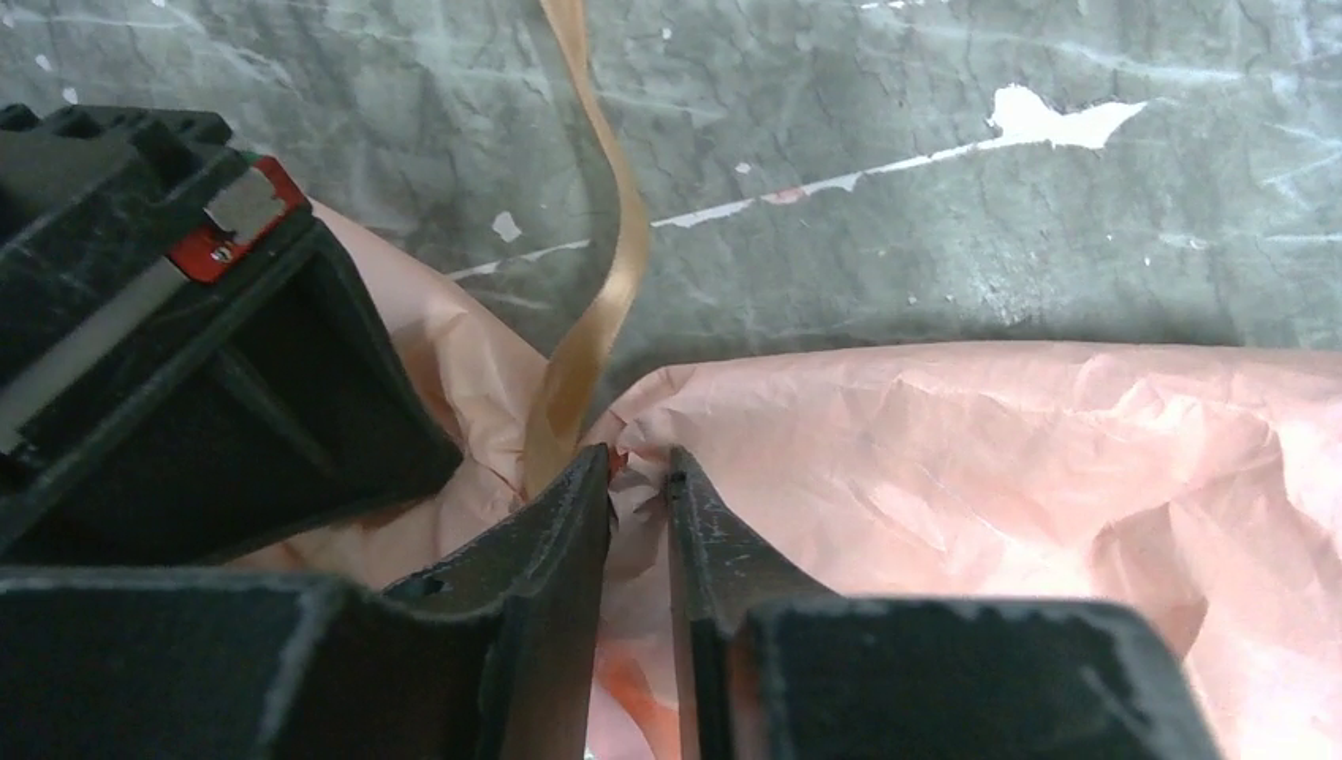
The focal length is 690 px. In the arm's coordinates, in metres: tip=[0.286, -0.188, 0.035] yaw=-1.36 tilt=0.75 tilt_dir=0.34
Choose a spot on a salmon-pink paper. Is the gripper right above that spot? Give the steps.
Salmon-pink paper: pixel (953, 467)
Going straight down, the gripper lands at: (641, 464)
Gap right in the image ≈ 0.068 m
Gap up in the image ≈ 0.001 m
Image right, in the arm's axes = (cos(yaw), sin(yaw)) = (cos(-1.36), sin(-1.36)) = (0.209, -0.978)
Image up, in the arm's axes = (-sin(yaw), cos(yaw)) = (0.978, 0.209)
Move = gap right × image right + gap up × image up = 0.068 × (0.209, -0.978) + 0.001 × (0.978, 0.209) = (0.015, -0.066) m
Target = tip + move = (0.286, -0.188) + (0.015, -0.066) = (0.301, -0.254) m
Distance to move = √(0.015² + (-0.066)²) = 0.068 m
Lined up (within 0.02 m)? 0.068 ≥ 0.02, so no
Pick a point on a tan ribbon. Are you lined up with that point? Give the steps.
Tan ribbon: pixel (580, 357)
Going straight down, the gripper lands at: (641, 464)
Gap right in the image ≈ -0.018 m
Gap up in the image ≈ 0.021 m
Image right, in the arm's axes = (cos(yaw), sin(yaw)) = (cos(-1.36), sin(-1.36)) = (0.209, -0.978)
Image up, in the arm's axes = (-sin(yaw), cos(yaw)) = (0.978, 0.209)
Move = gap right × image right + gap up × image up = -0.018 × (0.209, -0.978) + 0.021 × (0.978, 0.209) = (0.017, 0.022) m
Target = tip + move = (0.286, -0.188) + (0.017, 0.022) = (0.303, -0.166) m
Distance to move = √(0.017² + 0.022²) = 0.028 m
Lined up (within 0.02 m)? 0.028 ≥ 0.02, so no
